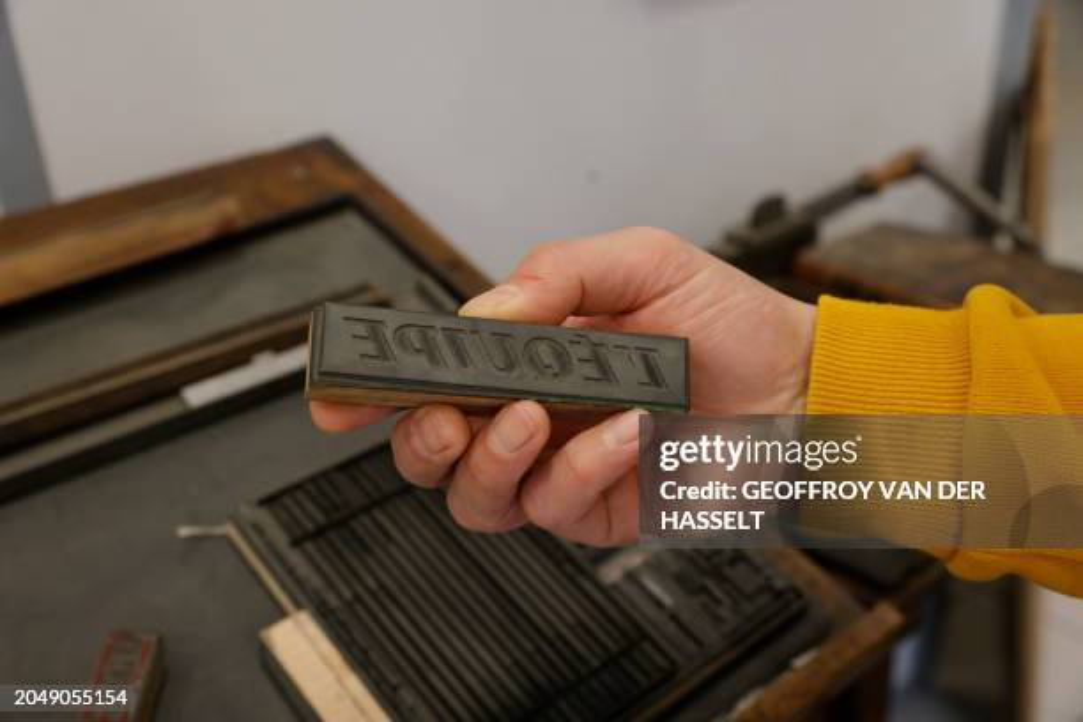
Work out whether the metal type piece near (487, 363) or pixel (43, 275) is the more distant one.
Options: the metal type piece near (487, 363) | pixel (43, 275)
pixel (43, 275)
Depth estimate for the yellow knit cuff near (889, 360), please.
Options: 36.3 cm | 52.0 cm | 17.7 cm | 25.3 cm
52.0 cm
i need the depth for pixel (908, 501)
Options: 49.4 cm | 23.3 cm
49.4 cm
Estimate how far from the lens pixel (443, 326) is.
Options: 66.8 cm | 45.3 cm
45.3 cm
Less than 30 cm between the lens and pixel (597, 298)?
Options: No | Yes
No
